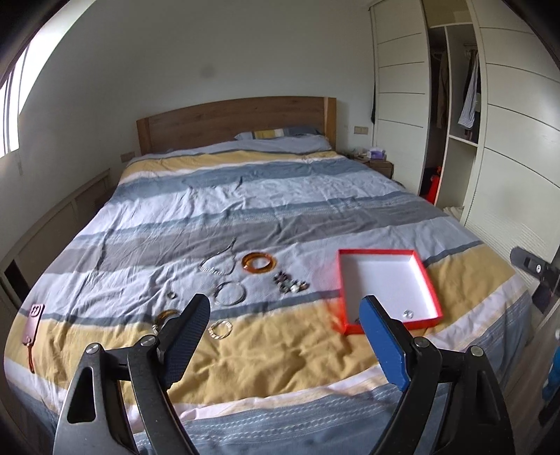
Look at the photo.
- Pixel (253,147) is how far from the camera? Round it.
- About 1.5 meters.
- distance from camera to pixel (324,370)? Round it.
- Pixel (324,370) sits about 0.3 meters away.
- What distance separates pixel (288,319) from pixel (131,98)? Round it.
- Estimated: 2.2 meters.
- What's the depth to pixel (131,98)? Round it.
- 1.3 meters or so.
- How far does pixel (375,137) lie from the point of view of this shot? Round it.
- It's 2.0 meters away.
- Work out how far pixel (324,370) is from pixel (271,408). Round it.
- Straight line: 0.1 meters.
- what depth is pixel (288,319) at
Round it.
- 0.4 meters from the camera.
